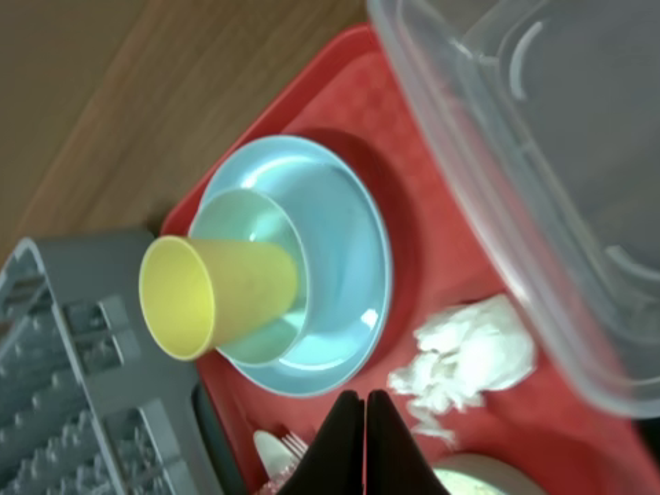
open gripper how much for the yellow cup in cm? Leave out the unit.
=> 6.4
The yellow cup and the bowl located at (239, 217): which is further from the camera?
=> bowl
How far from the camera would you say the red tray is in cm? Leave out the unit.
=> 24.0
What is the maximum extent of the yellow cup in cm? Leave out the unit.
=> 9.6
